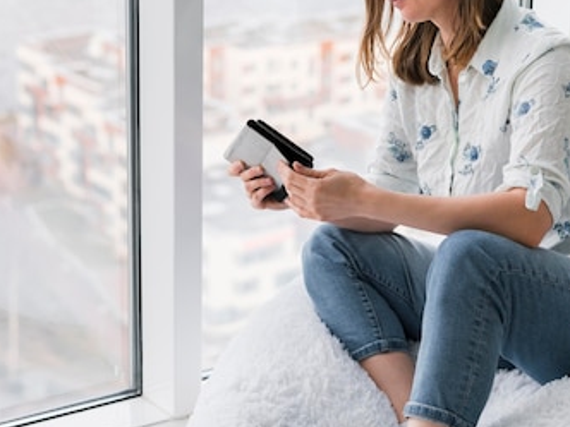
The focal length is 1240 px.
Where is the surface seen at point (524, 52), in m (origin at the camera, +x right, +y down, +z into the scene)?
(0.32, -0.22, 1.65)

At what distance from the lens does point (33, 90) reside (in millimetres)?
2050

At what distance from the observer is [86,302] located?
2.19m

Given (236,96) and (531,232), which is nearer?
(531,232)

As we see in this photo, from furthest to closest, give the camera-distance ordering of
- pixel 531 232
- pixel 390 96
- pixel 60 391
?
pixel 60 391 > pixel 390 96 > pixel 531 232

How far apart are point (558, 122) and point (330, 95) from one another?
89cm

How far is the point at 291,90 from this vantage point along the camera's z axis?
2.37 m

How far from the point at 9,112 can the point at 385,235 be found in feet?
2.20

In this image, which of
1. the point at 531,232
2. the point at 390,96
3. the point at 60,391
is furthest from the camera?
the point at 60,391

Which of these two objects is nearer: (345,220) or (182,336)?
(345,220)

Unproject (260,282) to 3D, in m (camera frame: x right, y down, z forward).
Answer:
(-0.05, 0.13, 2.41)

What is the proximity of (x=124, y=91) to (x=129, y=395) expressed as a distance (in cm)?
56

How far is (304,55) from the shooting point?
2.37 metres

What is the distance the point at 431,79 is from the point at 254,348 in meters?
0.47

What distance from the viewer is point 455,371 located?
1.48 metres

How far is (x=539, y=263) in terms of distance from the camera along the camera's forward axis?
155 cm

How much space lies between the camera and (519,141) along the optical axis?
160 centimetres

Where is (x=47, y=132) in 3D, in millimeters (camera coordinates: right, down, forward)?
(-399, -136, 2086)

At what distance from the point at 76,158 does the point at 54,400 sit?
43cm

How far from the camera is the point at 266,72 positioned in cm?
232

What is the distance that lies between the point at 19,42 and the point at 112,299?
50 centimetres

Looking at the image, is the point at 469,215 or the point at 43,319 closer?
the point at 469,215
